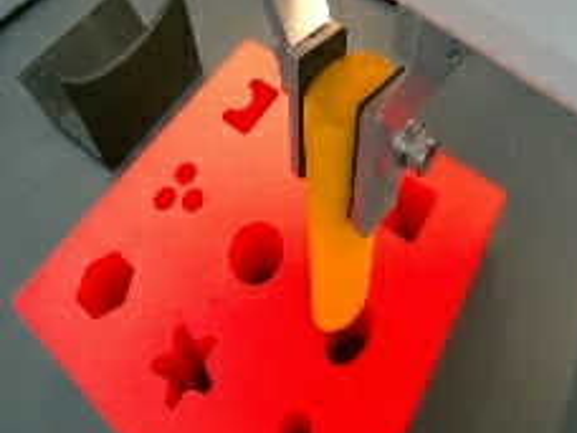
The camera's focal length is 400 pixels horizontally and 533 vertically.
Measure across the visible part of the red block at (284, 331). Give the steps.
True size: about 22.8 cm
Opposite edges: (88, 217), (414, 408)
Size in the image = sqrt((414 - 88)^2 + (408 - 217)^2) = 378 px
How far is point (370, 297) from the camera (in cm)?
23.4
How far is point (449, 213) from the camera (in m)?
0.256
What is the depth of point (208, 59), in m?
0.402
